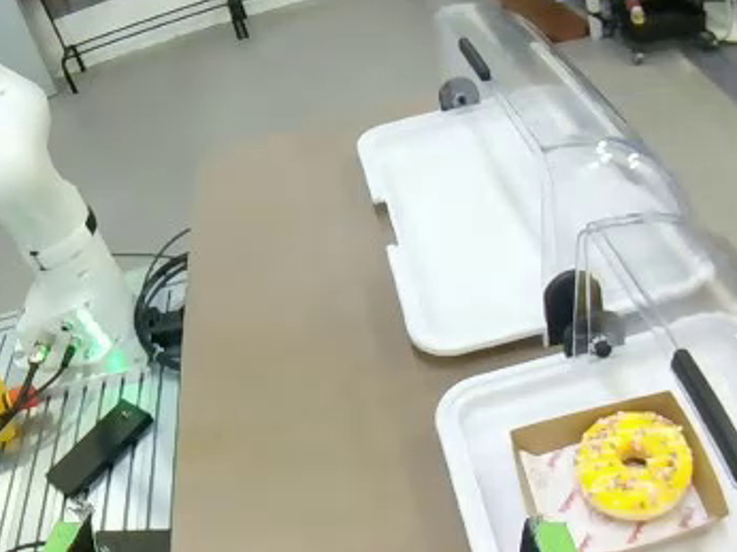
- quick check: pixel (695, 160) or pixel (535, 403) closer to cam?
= pixel (535, 403)
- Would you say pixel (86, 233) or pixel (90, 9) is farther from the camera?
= pixel (90, 9)
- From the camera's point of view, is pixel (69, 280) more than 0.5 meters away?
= yes
